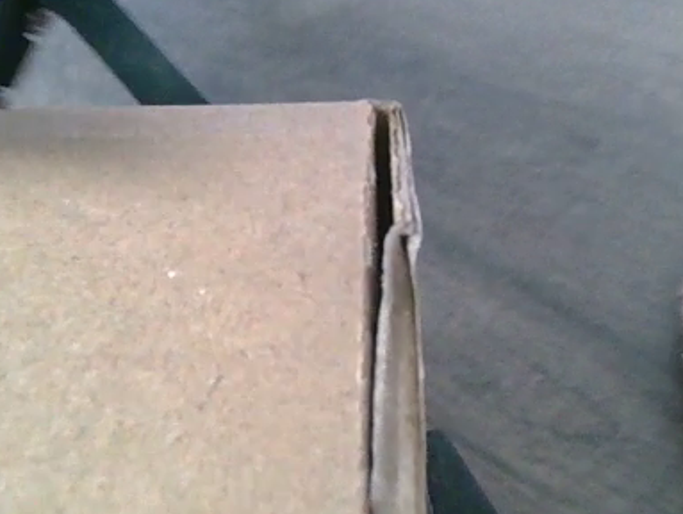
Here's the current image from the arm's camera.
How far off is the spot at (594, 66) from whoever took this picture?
Its depth is about 26.3 cm.
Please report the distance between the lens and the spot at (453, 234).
Maybe 23.3 cm.
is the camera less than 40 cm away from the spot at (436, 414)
Yes.
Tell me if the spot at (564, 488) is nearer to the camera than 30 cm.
Yes.
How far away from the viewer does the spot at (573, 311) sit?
That's 20.2 cm.
